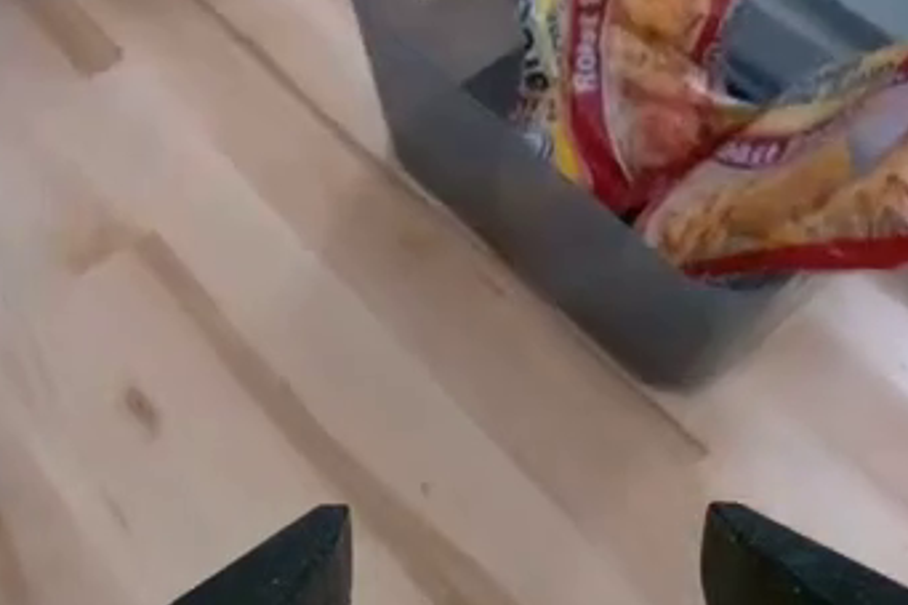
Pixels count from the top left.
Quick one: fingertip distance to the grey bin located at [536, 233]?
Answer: ~22.1 cm
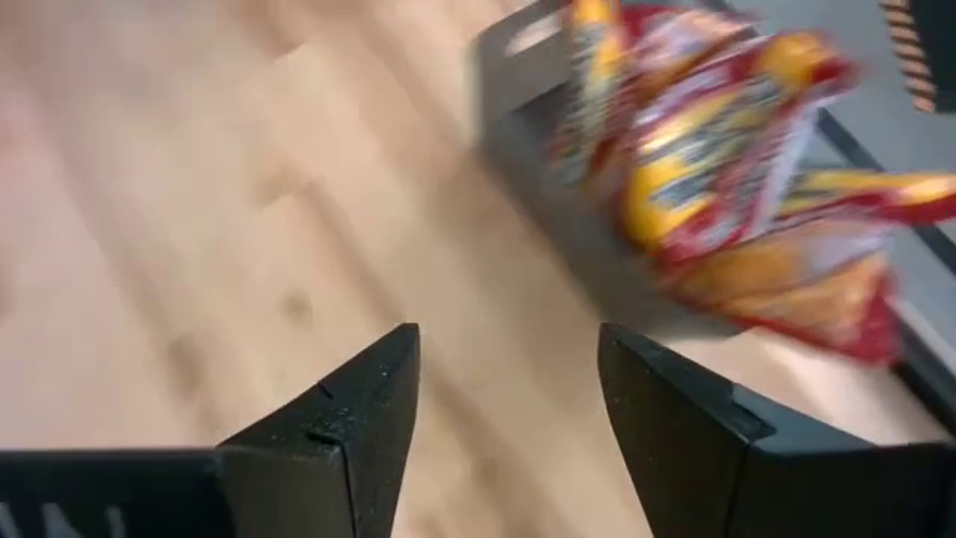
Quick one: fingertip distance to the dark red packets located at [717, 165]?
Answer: ~16.0 cm
